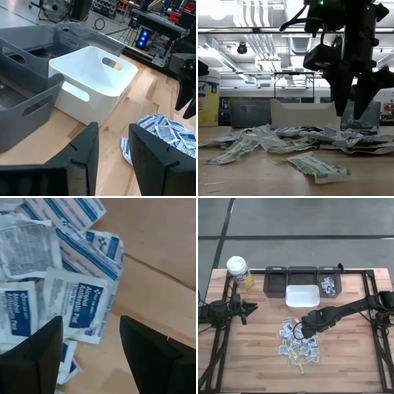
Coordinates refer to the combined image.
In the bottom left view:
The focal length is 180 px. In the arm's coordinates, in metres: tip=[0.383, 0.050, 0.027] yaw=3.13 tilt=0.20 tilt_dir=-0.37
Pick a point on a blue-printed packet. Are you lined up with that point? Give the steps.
Blue-printed packet: at (79, 307)
Going straight down, the gripper lands at: (100, 309)
Error right in the image ≈ -0.017 m
Error up in the image ≈ 0.001 m
Image right, in the arm's axes = (cos(yaw), sin(yaw)) = (cos(3.13), sin(3.13)) = (-1.000, 0.012)
Image up, in the arm's axes = (-sin(yaw), cos(yaw)) = (-0.012, -1.000)
Move = error right × image right + error up × image up = -0.017 × (-1.000, 0.012) + 0.001 × (-0.012, -1.000) = (0.017, -0.001) m
New position = tip + move = (0.383, 0.050) + (0.017, -0.001) = (0.400, 0.049) m
Distance to move = √(0.017² + (-0.001)²) = 0.017 m
Lined up (within 0.02 m)? 0.017 < 0.02, so yes
